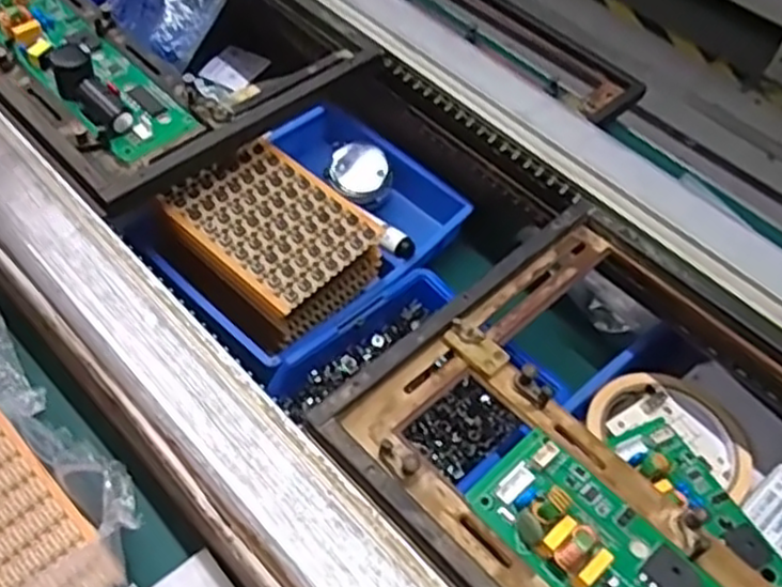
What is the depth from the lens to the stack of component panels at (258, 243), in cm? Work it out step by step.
Edge pixels: (199, 171), (342, 308)
Real size parallel to the image plane: about 12.3 cm
Size in pixels = sqrt((342 - 199)^2 + (308 - 171)^2) = 198 px
Focal length: about 760 px
Depth = focal length * real size / size in pixels = 760 * 12.3 / 198 = 47.2 cm
